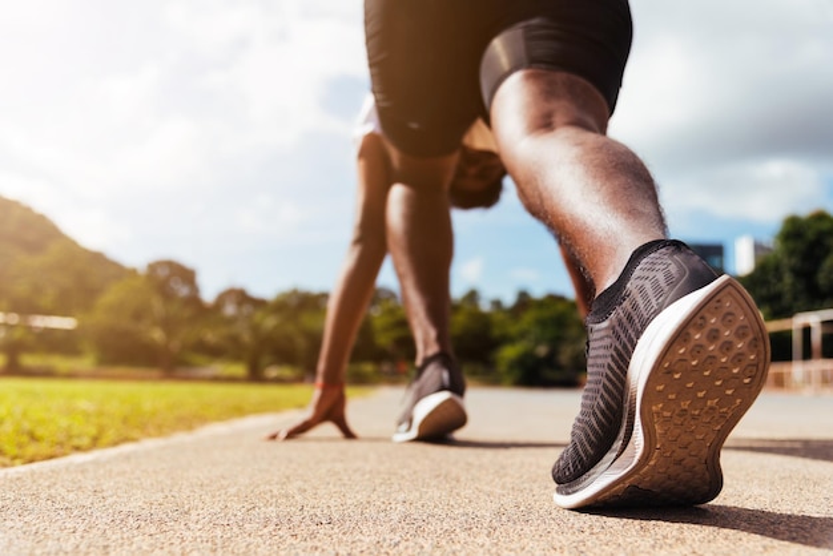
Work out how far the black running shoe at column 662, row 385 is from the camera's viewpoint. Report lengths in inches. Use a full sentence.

Measured from the camera, the black running shoe at column 662, row 385 is 38.8 inches away.

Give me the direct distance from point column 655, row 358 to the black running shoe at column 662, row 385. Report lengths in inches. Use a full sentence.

Going straight from point column 655, row 358 to the black running shoe at column 662, row 385 covers 1.0 inches.

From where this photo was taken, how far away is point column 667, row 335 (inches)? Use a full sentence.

In this image, the depth of point column 667, row 335 is roughly 38.2 inches.

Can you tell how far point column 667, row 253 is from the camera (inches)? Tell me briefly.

Point column 667, row 253 sits 40.1 inches from the camera.

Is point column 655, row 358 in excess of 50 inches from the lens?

No.

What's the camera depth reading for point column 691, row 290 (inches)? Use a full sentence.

Point column 691, row 290 appears at a camera distance of 38.3 inches.

